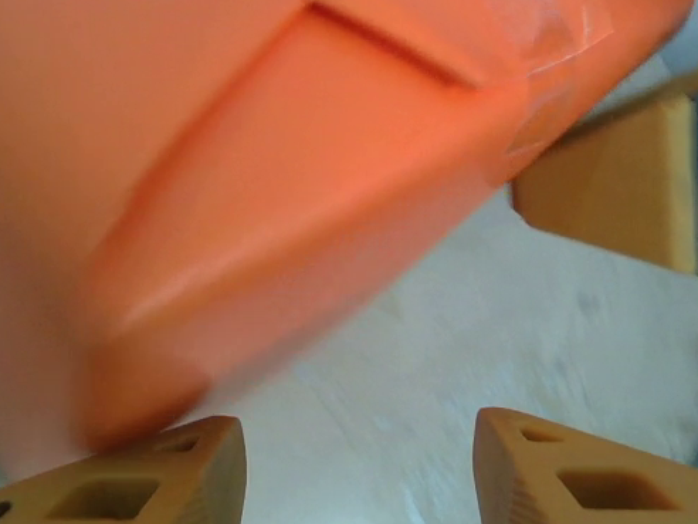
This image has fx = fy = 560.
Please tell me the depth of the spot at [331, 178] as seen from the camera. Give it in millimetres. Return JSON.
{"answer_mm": 62}
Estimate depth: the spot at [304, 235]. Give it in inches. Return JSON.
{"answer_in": 2.4}
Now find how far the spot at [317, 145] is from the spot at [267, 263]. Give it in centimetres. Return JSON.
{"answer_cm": 1.4}
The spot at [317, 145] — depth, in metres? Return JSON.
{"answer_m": 0.061}
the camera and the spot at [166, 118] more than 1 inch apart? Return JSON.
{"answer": true}
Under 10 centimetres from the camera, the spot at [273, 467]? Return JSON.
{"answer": false}
